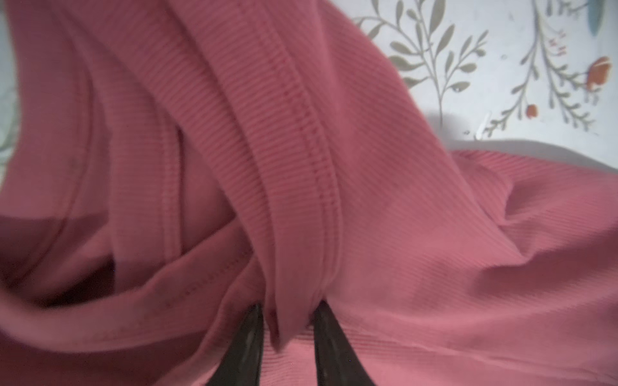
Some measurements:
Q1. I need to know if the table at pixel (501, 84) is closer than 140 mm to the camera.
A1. yes

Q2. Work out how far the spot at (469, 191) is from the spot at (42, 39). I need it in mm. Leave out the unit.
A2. 152

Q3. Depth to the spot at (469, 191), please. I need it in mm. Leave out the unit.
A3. 87

